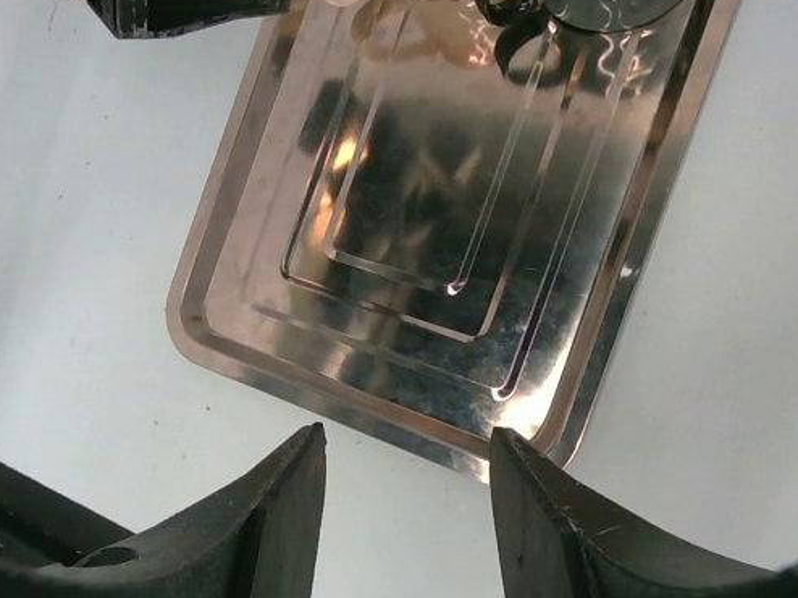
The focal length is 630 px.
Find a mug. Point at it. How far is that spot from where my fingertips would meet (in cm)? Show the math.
Where the fingertips would meet: pixel (405, 441), depth ≈ 14.9 cm
Mug: pixel (603, 5), depth ≈ 30.2 cm
Ahead = object depth − fingertip depth = 30.2 − 14.9 = 15.3 cm
Right of the fingertips ≈ 9.4 cm
Down from the fingertips ≈ -19.3 cm
Total distance = √(ahead² + right² + down²) = √(15.3² + 9.4² + (-19.3)²) = 26.4 cm
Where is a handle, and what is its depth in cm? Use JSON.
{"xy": [520, 2], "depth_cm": 32.6}
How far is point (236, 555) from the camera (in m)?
0.079
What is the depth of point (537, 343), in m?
0.322
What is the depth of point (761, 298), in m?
0.291
